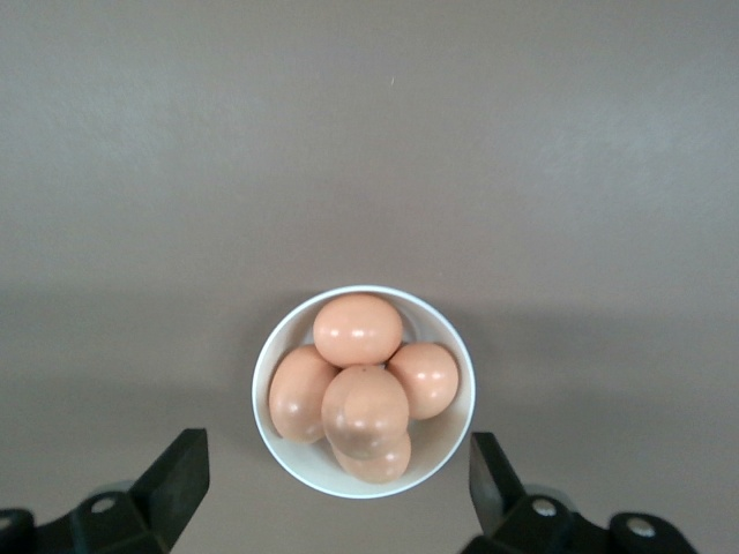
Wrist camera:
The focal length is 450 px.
If the gripper moves 0.1 m in the direction it points, is it still short of the white bowl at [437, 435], or not? no
Can you tell me the distance from the gripper's fingers to the egg at [358, 328]? about 0.077 m
Which side of the fingers is the white bowl on, and how far over? right by 0.048 m
